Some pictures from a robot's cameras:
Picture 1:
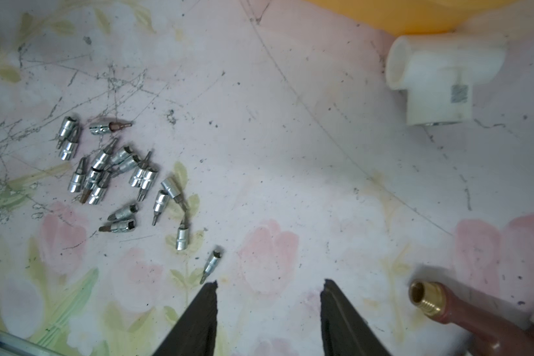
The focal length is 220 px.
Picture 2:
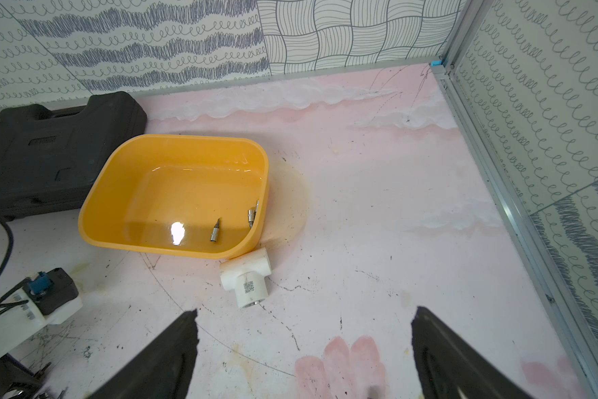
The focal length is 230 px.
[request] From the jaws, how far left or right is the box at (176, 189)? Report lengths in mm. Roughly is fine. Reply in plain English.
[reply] My estimate is 211mm left.
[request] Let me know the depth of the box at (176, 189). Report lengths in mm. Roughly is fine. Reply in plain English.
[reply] Close to 378mm.
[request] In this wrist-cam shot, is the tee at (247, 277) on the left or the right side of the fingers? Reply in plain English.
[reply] left
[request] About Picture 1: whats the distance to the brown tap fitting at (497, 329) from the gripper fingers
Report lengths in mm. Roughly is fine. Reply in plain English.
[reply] It's 195mm.
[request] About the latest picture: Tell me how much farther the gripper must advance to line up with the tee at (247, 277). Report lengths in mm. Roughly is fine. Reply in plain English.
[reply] Close to 141mm.
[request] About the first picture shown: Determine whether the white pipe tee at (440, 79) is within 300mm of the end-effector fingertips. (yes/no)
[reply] Yes
